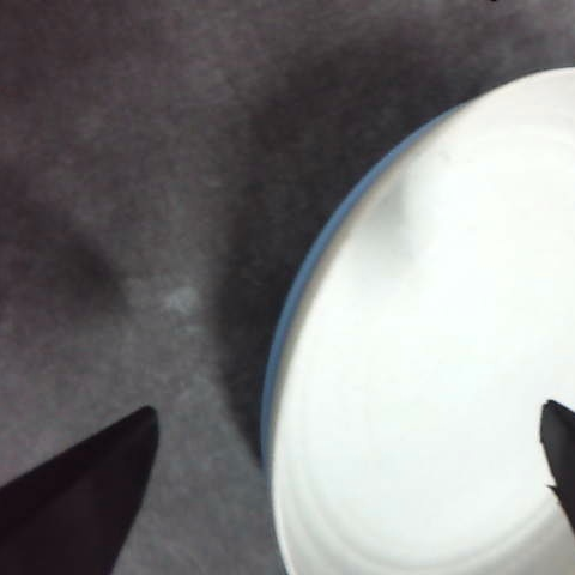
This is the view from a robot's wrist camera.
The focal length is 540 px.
fingertip move to the white plate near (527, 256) (centimetres) = right: 7 / up: 1 / forward: 9
